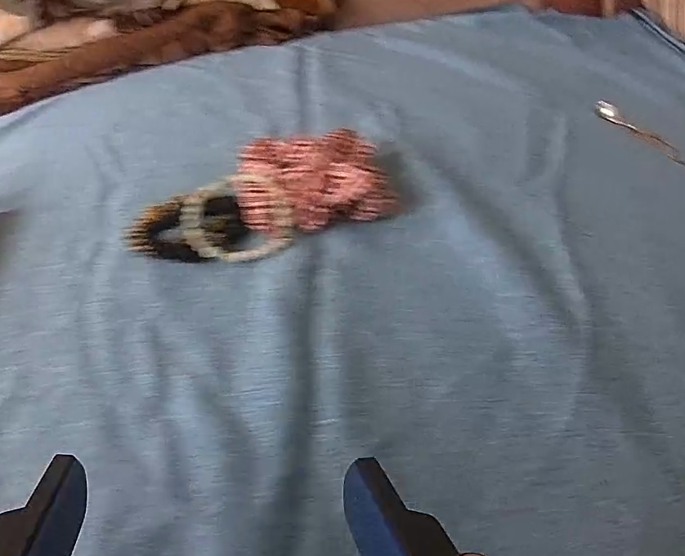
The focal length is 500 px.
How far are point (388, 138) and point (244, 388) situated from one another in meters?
0.205

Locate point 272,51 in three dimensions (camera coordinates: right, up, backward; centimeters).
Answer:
(-6.0, 23.5, -48.0)

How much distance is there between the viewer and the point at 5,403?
0.700ft

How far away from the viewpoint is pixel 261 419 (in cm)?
20.4

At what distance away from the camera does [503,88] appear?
0.378 meters

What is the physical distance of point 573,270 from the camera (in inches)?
9.71

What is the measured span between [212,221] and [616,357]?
225 millimetres

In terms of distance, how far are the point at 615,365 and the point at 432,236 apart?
11.8cm

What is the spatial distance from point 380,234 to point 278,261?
58 millimetres

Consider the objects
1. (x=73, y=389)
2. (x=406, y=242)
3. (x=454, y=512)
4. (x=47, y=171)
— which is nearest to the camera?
(x=454, y=512)

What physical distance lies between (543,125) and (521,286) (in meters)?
0.162

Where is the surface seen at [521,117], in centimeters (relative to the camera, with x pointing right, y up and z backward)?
(13.8, 11.9, -34.7)

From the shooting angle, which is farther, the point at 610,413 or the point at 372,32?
the point at 372,32

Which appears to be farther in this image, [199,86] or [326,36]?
[326,36]

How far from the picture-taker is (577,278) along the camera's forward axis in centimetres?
24.3

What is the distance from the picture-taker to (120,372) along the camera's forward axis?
0.226 m

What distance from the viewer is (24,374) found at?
0.227 m

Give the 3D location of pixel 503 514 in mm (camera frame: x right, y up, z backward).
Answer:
(65, -85, -168)

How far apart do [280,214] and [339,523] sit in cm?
16.4

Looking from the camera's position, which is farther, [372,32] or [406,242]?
[372,32]

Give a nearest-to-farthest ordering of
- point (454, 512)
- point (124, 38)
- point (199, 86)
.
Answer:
point (454, 512), point (199, 86), point (124, 38)

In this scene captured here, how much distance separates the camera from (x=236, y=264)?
0.891 ft

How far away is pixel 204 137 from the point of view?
1.205ft
